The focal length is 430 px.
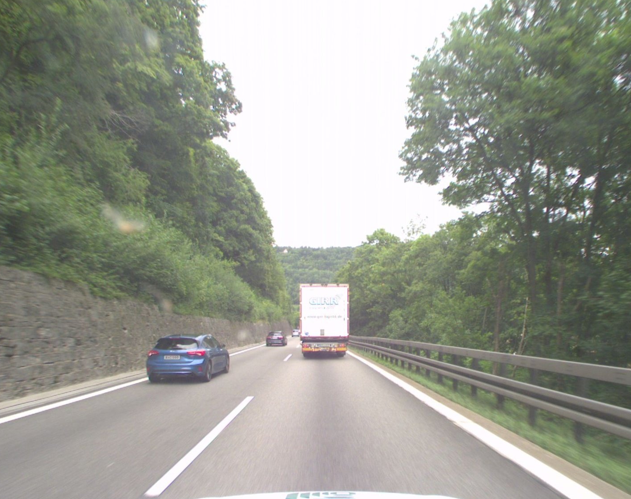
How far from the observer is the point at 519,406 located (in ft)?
26.0

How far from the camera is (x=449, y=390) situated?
1029 cm

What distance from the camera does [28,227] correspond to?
11321 millimetres

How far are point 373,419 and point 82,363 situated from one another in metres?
9.25

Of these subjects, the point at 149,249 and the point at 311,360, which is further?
the point at 311,360

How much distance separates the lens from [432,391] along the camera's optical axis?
1062cm

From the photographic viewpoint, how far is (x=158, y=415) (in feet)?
24.7

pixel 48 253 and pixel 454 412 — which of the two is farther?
pixel 48 253

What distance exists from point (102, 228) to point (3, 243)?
486 centimetres

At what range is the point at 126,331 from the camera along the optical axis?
15.5 m

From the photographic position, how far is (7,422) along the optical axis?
702 cm

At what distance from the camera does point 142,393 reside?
10.8 m

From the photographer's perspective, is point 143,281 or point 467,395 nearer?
point 467,395

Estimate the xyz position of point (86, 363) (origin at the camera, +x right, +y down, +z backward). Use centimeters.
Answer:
(-664, 327, -1217)

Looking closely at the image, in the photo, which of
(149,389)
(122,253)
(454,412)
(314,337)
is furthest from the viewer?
(314,337)

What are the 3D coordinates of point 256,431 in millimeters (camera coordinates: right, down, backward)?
(-910, 2761, -6295)

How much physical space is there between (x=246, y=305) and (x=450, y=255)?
21.0 meters

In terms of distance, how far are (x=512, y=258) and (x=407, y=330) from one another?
103ft

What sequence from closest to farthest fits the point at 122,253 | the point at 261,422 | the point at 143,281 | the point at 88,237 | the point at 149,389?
the point at 261,422 → the point at 149,389 → the point at 88,237 → the point at 122,253 → the point at 143,281

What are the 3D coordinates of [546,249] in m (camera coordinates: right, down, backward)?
(8.67, 0.08, -16.40)

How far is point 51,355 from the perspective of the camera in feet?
35.1

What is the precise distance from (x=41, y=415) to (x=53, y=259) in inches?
242

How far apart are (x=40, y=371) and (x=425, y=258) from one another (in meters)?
40.6
